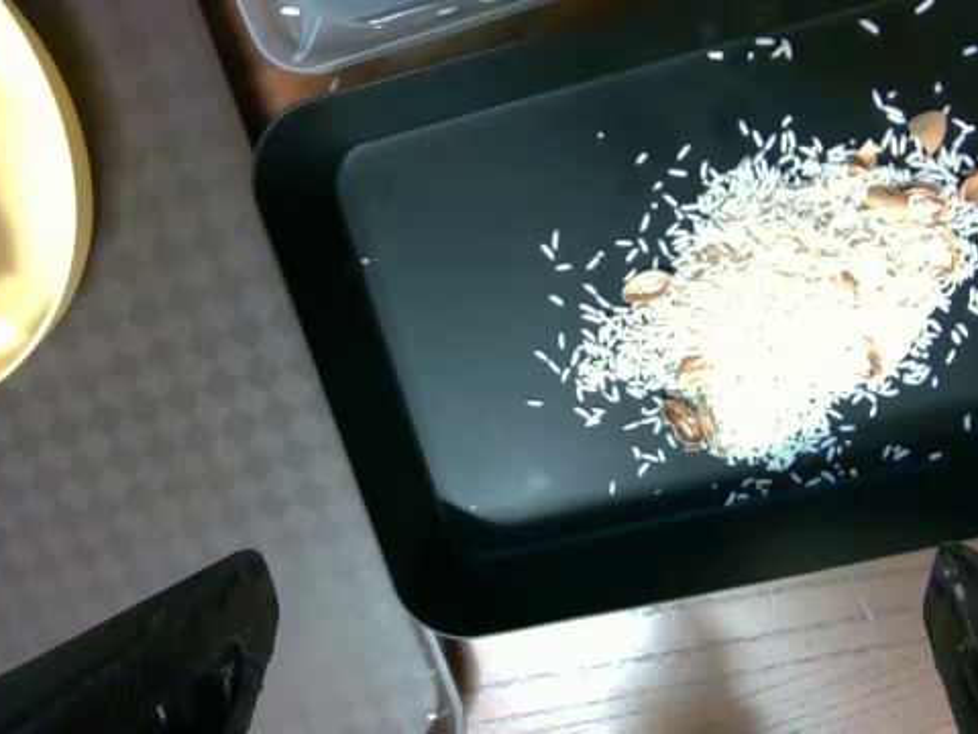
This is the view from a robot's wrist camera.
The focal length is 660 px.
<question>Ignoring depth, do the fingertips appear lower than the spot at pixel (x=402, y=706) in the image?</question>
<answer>No</answer>
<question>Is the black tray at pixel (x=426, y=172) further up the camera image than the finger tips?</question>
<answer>Yes</answer>
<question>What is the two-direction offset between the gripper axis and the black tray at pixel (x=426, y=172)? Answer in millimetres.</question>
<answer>Left: 58mm, up: 35mm</answer>
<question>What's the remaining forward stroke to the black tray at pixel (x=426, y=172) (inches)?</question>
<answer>Around 6.7in</answer>
